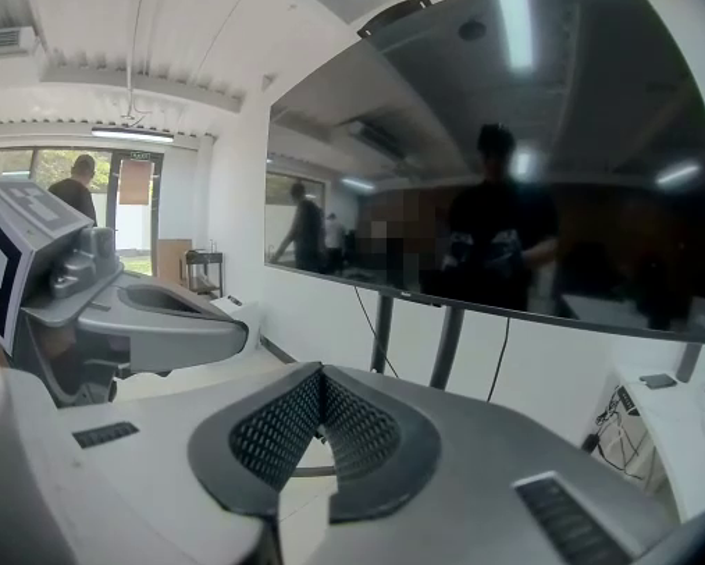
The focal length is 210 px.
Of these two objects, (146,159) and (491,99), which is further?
(146,159)

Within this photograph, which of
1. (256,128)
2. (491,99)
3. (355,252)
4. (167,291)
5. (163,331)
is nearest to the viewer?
(163,331)

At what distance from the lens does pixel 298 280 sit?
1.48 m

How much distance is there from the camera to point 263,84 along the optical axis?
57.39 inches

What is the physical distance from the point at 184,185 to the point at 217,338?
395.7 centimetres

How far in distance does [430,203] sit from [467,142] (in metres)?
0.13

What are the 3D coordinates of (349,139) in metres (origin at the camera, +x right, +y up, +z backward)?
(0.000, 0.357, -0.459)

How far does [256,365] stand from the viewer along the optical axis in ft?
5.34

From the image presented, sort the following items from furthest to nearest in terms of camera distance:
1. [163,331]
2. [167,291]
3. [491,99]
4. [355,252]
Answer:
[355,252]
[491,99]
[167,291]
[163,331]

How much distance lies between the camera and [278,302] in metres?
1.67

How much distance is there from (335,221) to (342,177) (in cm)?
11.6

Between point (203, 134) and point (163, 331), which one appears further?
point (203, 134)

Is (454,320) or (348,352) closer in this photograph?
(454,320)

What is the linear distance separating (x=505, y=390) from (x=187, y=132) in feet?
14.57

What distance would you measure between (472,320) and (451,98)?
75.9 cm

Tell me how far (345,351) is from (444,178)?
1.13m

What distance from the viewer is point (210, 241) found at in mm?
2659

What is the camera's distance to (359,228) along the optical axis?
48.1 cm

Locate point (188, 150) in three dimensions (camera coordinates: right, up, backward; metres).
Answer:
(-2.699, 2.151, -2.450)

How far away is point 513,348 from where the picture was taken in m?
0.70

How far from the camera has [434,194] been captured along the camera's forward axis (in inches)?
14.29

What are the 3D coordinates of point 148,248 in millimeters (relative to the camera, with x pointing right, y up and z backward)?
(-3317, 475, -2472)

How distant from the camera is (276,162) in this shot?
668 millimetres
